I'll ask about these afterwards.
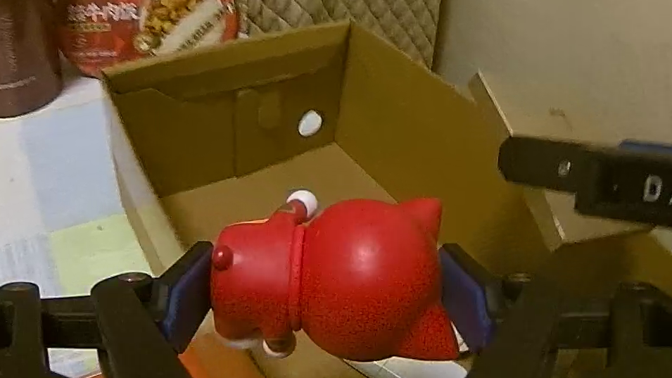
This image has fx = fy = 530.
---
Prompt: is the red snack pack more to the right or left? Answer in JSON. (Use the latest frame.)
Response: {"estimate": "left"}

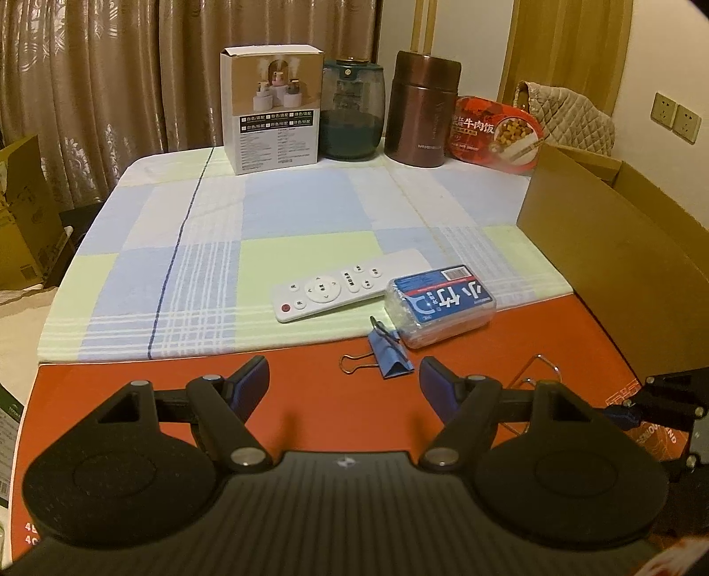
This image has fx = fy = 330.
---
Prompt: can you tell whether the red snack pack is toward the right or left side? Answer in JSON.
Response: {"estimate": "right"}

